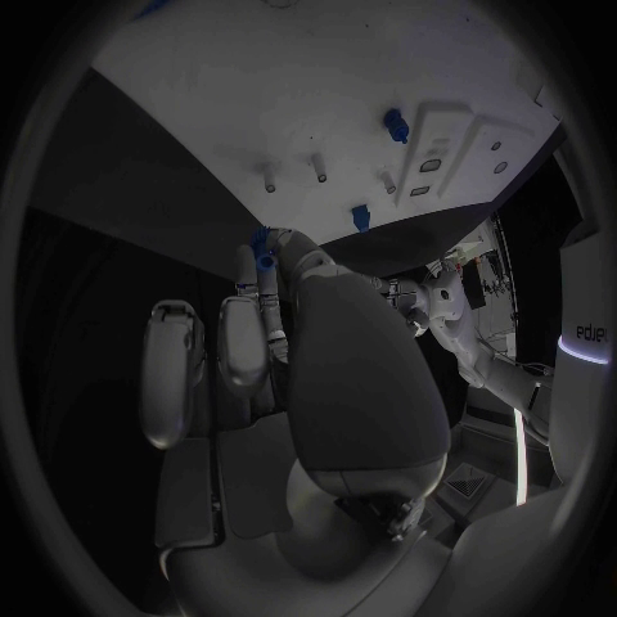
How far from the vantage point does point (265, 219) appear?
7.02 inches

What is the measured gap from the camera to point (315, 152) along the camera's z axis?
114 millimetres

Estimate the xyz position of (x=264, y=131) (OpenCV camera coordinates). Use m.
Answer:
(-0.027, -0.094, 0.089)

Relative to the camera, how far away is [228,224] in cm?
17.1

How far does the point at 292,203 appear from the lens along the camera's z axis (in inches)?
6.51

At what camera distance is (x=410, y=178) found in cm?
13.7

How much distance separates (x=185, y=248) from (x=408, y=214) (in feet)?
1.025

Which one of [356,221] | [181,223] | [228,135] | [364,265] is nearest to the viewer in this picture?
[228,135]

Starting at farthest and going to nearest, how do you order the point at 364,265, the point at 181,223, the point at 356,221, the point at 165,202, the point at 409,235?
the point at 364,265
the point at 409,235
the point at 356,221
the point at 181,223
the point at 165,202

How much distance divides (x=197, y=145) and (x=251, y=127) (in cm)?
3.8

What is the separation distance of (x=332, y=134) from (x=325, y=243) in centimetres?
17.0

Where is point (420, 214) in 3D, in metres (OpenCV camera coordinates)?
(0.183, -0.119, 0.219)

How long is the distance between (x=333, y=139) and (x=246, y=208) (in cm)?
9.9

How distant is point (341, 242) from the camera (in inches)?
10.90

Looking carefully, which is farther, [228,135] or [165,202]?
[165,202]

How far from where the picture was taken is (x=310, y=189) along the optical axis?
0.152 metres

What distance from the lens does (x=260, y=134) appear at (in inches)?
3.56

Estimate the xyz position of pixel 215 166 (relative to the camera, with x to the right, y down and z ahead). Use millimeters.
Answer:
(-67, -85, 102)

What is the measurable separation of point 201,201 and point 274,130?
0.085 m

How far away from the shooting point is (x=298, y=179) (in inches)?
5.38

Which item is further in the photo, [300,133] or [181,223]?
[181,223]

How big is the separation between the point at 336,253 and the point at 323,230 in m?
0.095

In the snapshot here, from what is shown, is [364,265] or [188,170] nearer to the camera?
[188,170]
